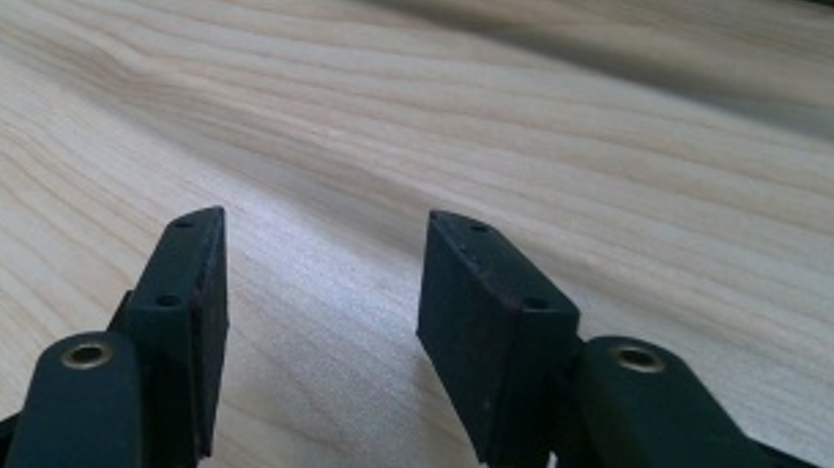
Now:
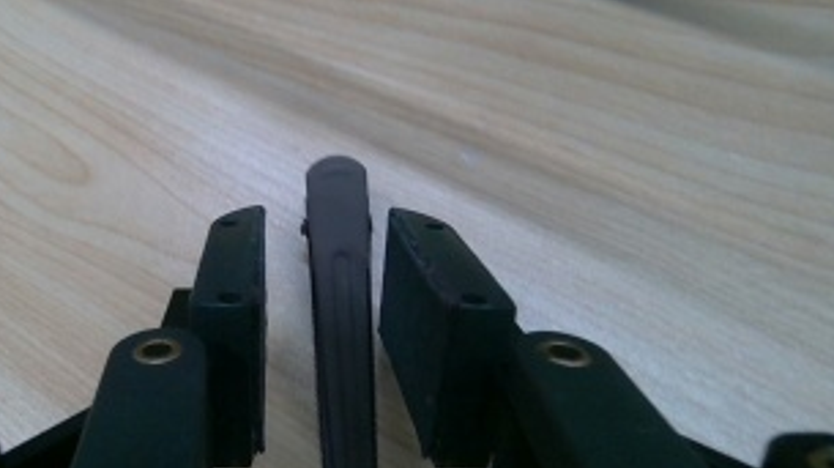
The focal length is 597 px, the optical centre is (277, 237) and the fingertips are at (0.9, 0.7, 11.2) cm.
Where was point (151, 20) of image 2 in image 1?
[217, 134]
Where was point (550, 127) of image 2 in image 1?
[676, 264]
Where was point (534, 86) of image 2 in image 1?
[651, 214]
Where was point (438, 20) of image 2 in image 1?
[532, 136]
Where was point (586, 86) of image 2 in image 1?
[712, 214]
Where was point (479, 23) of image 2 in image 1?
[579, 139]
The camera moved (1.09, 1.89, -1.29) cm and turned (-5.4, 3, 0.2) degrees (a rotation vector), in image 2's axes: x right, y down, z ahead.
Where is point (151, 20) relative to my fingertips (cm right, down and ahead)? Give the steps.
In image 1: (217, 134)
Lens distortion: small
Corrected for the turn = (217, 134) rotated by (5.4, -3, -0.2) degrees = (183, 74)
Disparity in y = 74 - 20 = 54 px
Pixels from centre = 74 - 237 = -163 px
Depth = (focal length × move down - pixels from centre × move ahead) / disparity = (597 × 1.89 - (-163) × (-1.29)) / 54 = (1128.33 - 210.27) / 54 = 918.06 / 54 = 17.0 cm
Right of the camera = (x - centre x) × depth / focal length = (151 - 277) × 17.0 / 597 = -3.6 cm
Down from the camera = (y - centre y) × depth / focal length = (20 - 237) × 17.0 / 597 = -6.2 cm
From the fingertips = (right, down, depth) - fingertips = (-3.6, -6.2, 17.0) - (0.9, 0.7, 11.2) = (-4.5, -6.9, 5.8) cm
Between the fingers? no
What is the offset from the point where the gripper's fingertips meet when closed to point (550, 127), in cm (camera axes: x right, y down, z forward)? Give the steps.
In image 1: (676, 264)
Lens distortion: small
Corrected for the turn = (676, 264) rotated by (5.4, -3, -0.2) degrees = (632, 206)
Disparity in x = 632 - 550 = 82 px
Pixels from centre = 632 - 277 = 355 px
Depth = (focal length × move right - pixels from centre × move ahead) / disparity = (597 × 1.09 - 355 × (-1.29)) / 82 = (650.73 - (-457.95)) / 82 = 1108.68 / 82 = 13.5 cm
Right of the camera = (x - centre x) × depth / focal length = (550 - 277) × 13.5 / 597 = 6.2 cm
Down from the camera = (y - centre y) × depth / focal length = (127 - 237) × 13.5 / 597 = -2.5 cm
From the fingertips = (right, down, depth) - fingertips = (6.2, -2.5, 13.5) - (0.9, 0.7, 11.2) = (5.3, -3.2, 2.3) cm
Between the fingers? no
